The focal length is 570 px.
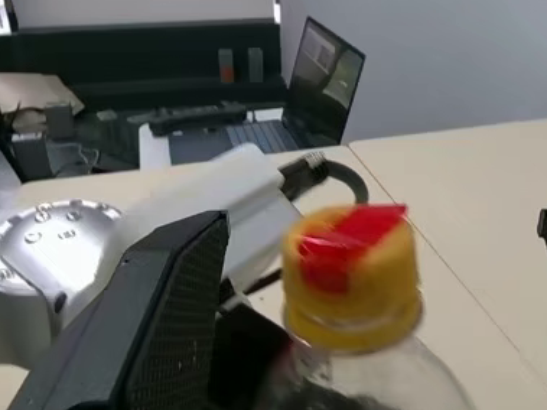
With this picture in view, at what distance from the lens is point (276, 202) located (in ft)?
0.59

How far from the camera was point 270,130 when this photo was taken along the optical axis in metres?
0.97

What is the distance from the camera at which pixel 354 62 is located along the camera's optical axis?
0.82 metres

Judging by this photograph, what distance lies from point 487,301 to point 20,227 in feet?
1.16

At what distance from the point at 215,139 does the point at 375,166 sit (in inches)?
13.88

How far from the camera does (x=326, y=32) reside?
867mm

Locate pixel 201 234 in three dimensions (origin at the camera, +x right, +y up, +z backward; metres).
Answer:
(-0.011, -0.005, -0.090)

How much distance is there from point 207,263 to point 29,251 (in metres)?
0.15

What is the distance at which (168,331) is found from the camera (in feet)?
0.24

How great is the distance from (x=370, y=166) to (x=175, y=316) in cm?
62.6

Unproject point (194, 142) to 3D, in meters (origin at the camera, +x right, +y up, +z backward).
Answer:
(-0.129, 0.104, -0.948)

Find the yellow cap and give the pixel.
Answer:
[351,276]

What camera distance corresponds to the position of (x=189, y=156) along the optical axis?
91.1 cm

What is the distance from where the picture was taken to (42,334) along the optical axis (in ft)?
0.71

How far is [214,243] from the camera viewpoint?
0.314ft
